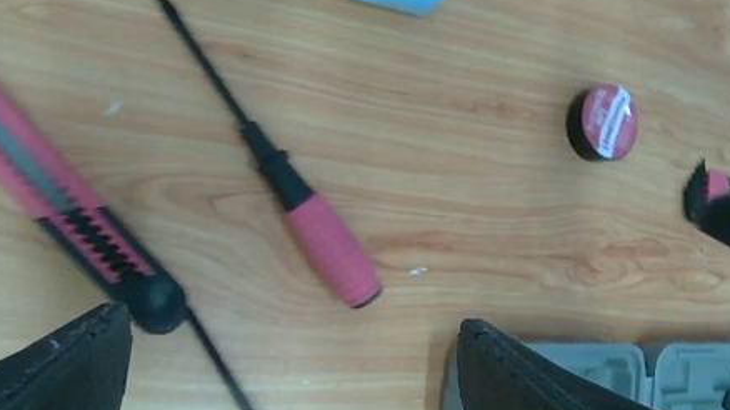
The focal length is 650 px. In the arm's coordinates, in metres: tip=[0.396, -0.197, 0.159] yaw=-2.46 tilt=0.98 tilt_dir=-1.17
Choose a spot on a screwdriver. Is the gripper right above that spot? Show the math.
Screwdriver: pixel (329, 245)
Where the gripper would land: (176, 305)
Error right in the image ≈ 0.067 m
Error up in the image ≈ 0.027 m
Image right, in the arm's axes = (cos(yaw), sin(yaw)) = (cos(-2.46), sin(-2.46)) = (-0.777, -0.630)
Image up, in the arm's axes = (-sin(yaw), cos(yaw)) = (0.630, -0.777)
Move = error right × image right + error up × image up = 0.067 × (-0.777, -0.630) + 0.027 × (0.630, -0.777) = (-0.035, -0.063) m
Target = tip + move = (0.396, -0.197) + (-0.035, -0.063) = (0.361, -0.260) m
Distance to move = √((-0.035)² + (-0.063)²) = 0.072 m
Lined up (within 0.02 m)? 0.072 ≥ 0.02, so no
